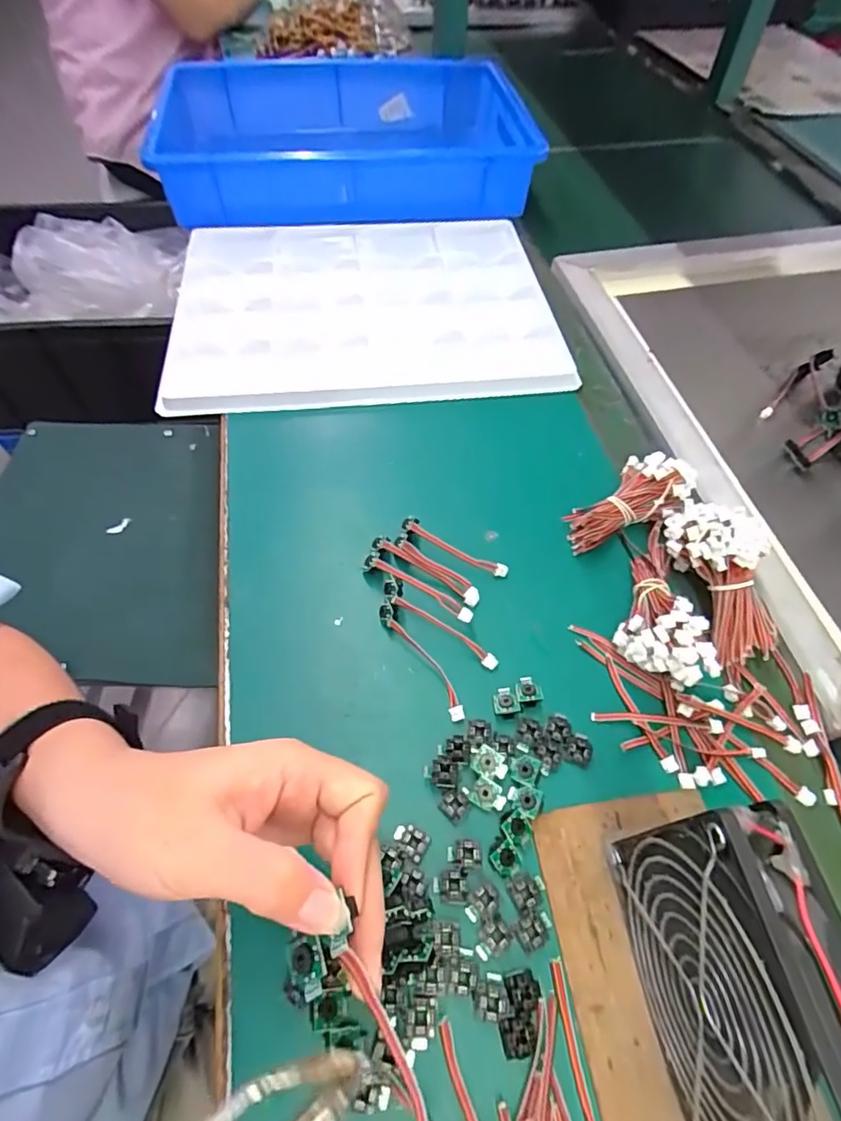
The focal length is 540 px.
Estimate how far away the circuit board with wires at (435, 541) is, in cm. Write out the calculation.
Edges: (403, 521), (507, 575)
Real size ≈ 8.2 cm
Apparent size = √((507 − 403)² + (575 − 521)²) = 117 px
Depth = focal length × real size / apparent size = 540 × 8.2 / 117 = 37.8 cm
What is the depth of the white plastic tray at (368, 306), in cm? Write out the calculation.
Edges: (158, 384), (575, 362)
Real size ≈ 41.9 cm
Apparent size = √((575 − 158)² + (384 − 362)²) = 418 px
Depth = focal length × real size / apparent size = 540 × 41.9 / 418 = 54.1 cm
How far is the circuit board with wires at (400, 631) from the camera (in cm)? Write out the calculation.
Edges: (381, 604), (464, 720)
Real size ≈ 8.8 cm
Apparent size = √((464 − 381)² + (720 − 604)²) = 143 px
Depth = focal length × real size / apparent size = 540 × 8.8 / 143 = 33.2 cm
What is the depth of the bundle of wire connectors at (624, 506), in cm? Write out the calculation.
Edges: (567, 539), (687, 464)
Real size ≈ 10.2 cm
Apparent size = √((687 − 567)² + (539 − 464)²) = 142 px
Depth = focal length × real size / apparent size = 540 × 10.2 / 142 = 38.8 cm
